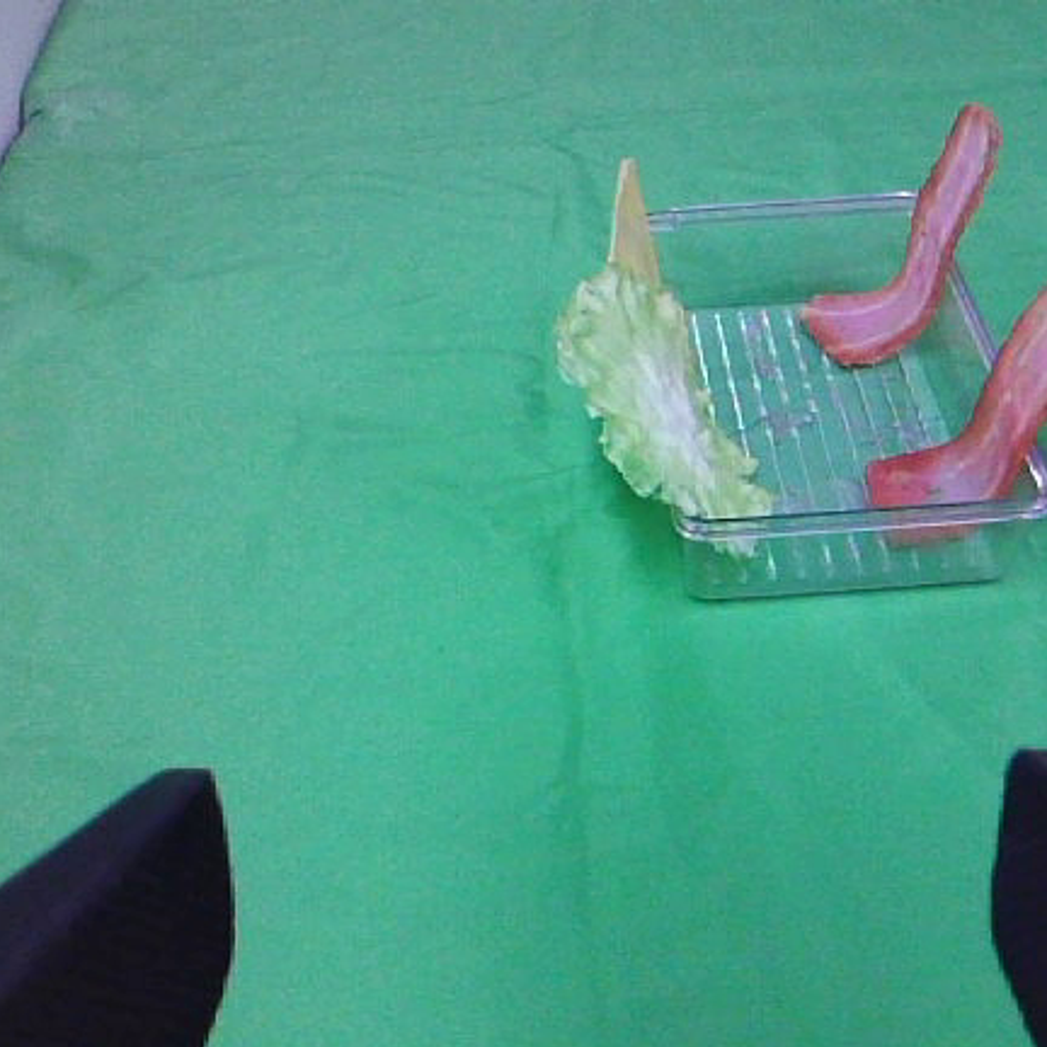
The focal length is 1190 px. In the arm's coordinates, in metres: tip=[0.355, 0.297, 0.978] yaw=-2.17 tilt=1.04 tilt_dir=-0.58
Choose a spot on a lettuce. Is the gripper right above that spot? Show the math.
Lettuce: at (624, 345)
Spot straight below the gripper: below the picture
Offset right in the picture ≈ 0.007 m
Offset up in the picture ≈ 0.276 m
Picture right, in the arm's axes = (cos(yaw), sin(yaw)) = (cos(-2.17), sin(-2.17)) = (-0.564, -0.826)
Picture up, in the arm's axes = (-sin(yaw), cos(yaw)) = (0.826, -0.564)
Move = offset right × picture right + offset up × picture up = 0.007 × (-0.564, -0.826) + 0.276 × (0.826, -0.564) = (0.224, -0.161) m
New position = tip + move = (0.355, 0.297) + (0.224, -0.161) = (0.579, 0.136) m
Length of the move = √(0.224² + (-0.161)²) = 0.276 m
Lined up (within 0.02 m)? 0.276 ≥ 0.02, so no
